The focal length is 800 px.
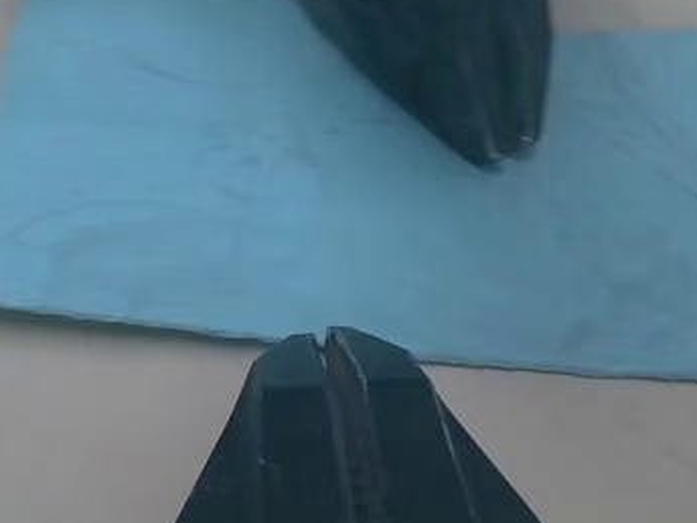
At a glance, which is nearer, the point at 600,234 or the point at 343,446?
the point at 343,446

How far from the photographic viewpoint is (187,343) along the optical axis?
0.339 ft

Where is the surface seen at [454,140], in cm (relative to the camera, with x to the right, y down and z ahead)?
(1.6, -1.9, 12.8)

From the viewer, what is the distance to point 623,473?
0.103 metres

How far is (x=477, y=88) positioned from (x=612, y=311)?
38 mm

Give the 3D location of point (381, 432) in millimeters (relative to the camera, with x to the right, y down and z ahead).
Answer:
(3, 15, 72)

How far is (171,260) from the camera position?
109mm

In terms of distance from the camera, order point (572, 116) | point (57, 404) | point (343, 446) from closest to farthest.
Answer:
point (343, 446) < point (57, 404) < point (572, 116)

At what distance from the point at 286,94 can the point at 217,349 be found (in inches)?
1.93

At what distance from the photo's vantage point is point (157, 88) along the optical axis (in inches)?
5.03

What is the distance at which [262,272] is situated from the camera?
0.111 m

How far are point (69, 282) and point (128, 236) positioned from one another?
11 mm

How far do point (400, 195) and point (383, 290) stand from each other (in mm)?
18

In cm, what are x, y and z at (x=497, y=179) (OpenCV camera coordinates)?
(2.3, -1.3, 12.8)

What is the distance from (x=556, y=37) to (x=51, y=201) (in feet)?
0.308

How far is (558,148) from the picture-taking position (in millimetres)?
133

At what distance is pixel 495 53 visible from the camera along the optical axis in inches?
4.80

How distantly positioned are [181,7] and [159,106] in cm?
2.4

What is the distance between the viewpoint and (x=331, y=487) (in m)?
0.066

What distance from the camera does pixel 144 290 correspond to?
0.346 feet

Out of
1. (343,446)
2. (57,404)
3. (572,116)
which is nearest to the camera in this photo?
(343,446)

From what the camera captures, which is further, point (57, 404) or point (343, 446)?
point (57, 404)

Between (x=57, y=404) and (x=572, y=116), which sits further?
(x=572, y=116)
